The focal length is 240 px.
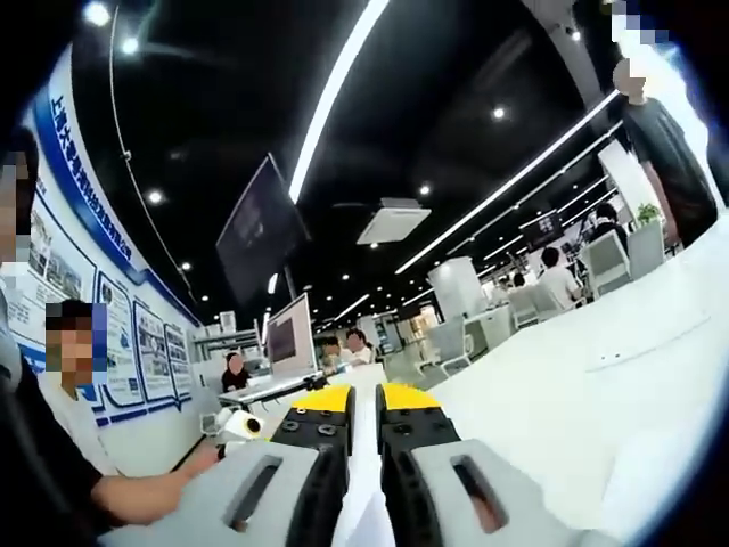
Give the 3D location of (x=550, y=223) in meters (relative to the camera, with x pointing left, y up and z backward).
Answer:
(-2.206, 0.625, -2.176)

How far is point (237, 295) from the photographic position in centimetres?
94.1

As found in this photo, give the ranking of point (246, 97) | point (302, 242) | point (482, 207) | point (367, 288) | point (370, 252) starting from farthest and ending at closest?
point (367, 288) → point (370, 252) → point (482, 207) → point (246, 97) → point (302, 242)

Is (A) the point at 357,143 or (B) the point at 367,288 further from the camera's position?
(B) the point at 367,288

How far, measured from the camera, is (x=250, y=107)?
4.953ft

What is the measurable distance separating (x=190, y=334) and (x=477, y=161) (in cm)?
590.9

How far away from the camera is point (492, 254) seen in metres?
5.528

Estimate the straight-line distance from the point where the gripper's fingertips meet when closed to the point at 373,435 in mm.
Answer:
377

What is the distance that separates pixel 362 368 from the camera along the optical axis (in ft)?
6.378

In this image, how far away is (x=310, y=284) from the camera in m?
5.207

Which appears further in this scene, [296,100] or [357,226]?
[357,226]

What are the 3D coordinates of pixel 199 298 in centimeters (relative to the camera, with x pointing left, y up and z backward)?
(343.3, -44.7, -413.2)

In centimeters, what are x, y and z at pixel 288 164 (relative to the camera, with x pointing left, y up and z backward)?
(81.6, 119.8, -228.4)

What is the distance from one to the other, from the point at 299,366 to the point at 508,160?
13.534ft

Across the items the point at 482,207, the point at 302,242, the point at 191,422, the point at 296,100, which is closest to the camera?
the point at 302,242

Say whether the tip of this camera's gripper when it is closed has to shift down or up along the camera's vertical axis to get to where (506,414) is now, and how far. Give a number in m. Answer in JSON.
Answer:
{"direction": "down", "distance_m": 0.157}

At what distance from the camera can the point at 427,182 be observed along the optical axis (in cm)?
325.0

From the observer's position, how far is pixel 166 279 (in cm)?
283.4

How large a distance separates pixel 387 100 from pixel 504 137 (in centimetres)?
192.7

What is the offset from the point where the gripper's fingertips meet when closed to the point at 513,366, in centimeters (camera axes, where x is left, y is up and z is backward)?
(-36.0, -17.0, -36.1)

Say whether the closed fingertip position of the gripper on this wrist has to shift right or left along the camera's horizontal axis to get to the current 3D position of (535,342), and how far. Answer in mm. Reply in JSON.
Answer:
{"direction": "right", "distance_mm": 519}

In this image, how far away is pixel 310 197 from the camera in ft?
9.482

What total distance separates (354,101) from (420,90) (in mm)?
689

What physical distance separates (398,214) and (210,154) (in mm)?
2487

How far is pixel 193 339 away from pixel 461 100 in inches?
227.07

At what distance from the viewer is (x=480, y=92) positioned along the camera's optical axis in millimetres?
1882

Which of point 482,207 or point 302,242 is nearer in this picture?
point 302,242
